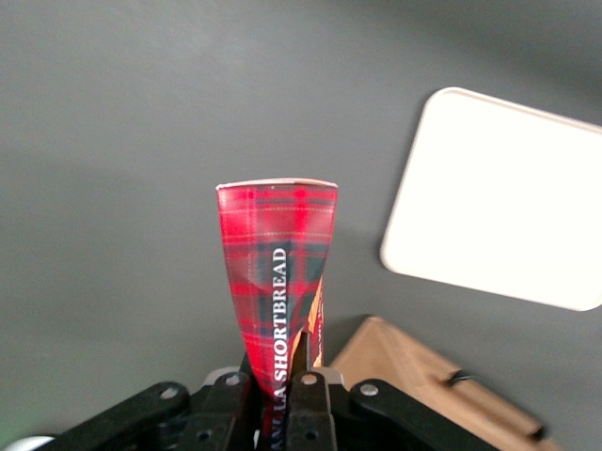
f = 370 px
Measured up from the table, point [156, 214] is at 0.00 meters.
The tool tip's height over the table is 0.36 meters.
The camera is 0.51 meters above the table.
